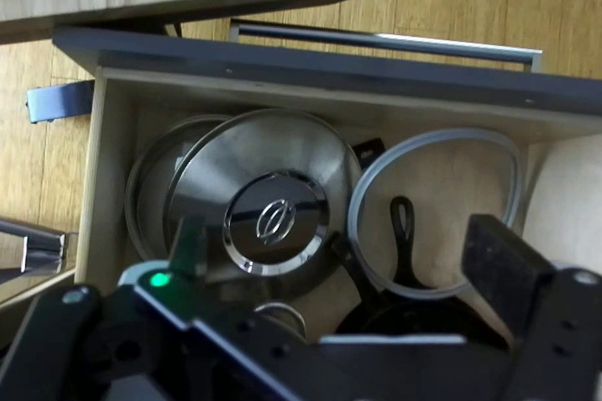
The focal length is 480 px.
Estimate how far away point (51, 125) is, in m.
1.175
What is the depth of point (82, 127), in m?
1.175
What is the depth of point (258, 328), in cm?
9.2
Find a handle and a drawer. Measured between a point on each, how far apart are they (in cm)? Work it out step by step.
Handle: at (527, 57), depth ≈ 50.5 cm
Drawer: at (570, 119), depth ≈ 54.1 cm
Difference in the image plane ≈ 9.3 cm
Depth difference = 54.1 − 50.5 = 3.6 cm
Straight-line distance = √(difference in the image plane² + depth difference²) = √(9.3² + 3.6²) = 10.0 cm
